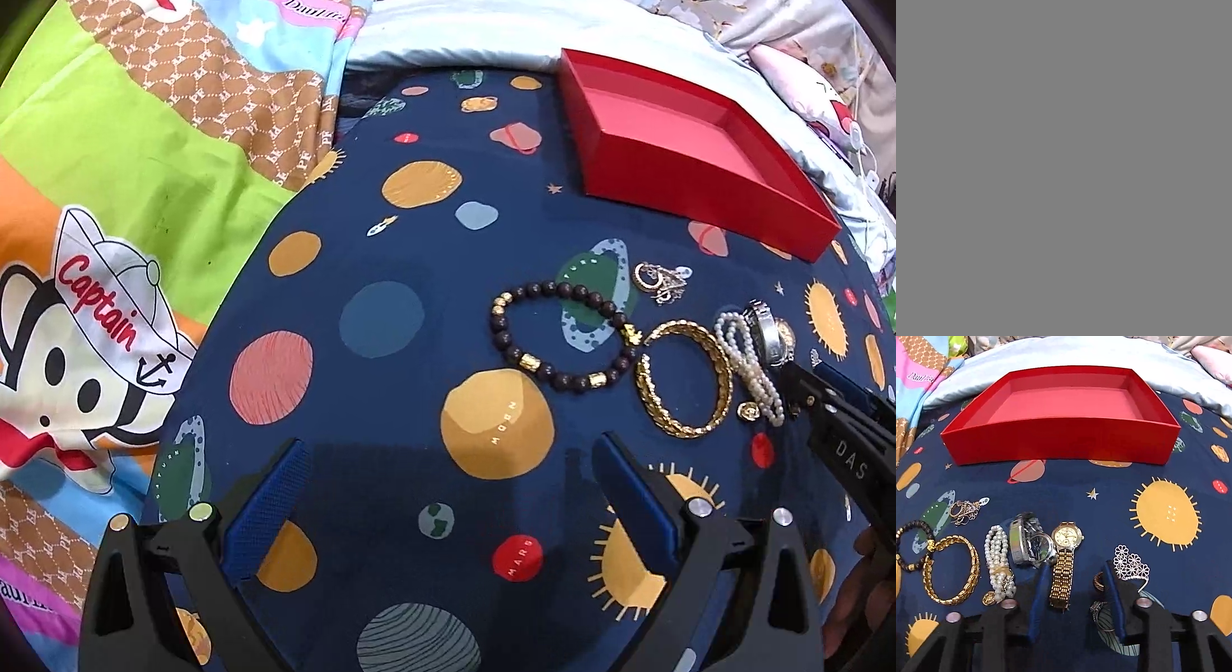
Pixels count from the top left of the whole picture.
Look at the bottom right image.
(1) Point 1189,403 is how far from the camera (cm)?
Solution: 28.7 cm.
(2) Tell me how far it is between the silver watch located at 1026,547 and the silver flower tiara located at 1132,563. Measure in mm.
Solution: 76 mm.
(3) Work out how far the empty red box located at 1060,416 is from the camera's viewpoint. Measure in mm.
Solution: 148 mm.
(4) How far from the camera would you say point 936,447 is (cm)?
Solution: 24.6 cm.
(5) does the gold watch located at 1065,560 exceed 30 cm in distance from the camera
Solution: No.
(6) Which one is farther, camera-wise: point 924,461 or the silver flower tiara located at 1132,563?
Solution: Point 924,461.
